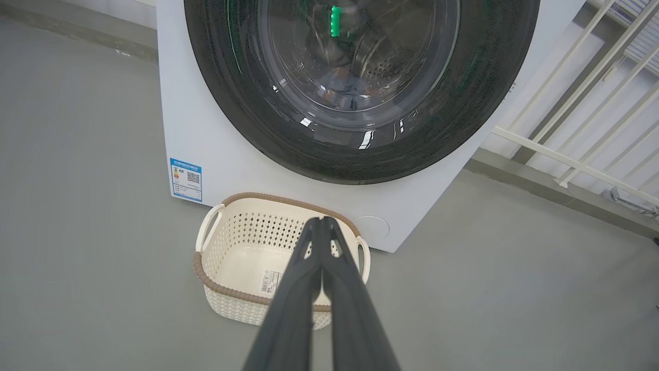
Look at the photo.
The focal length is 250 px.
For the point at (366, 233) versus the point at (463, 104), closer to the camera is the point at (463, 104).
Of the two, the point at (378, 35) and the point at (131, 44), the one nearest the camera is the point at (378, 35).
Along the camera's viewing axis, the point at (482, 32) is 0.317 m out.
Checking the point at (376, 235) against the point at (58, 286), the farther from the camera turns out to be the point at (376, 235).
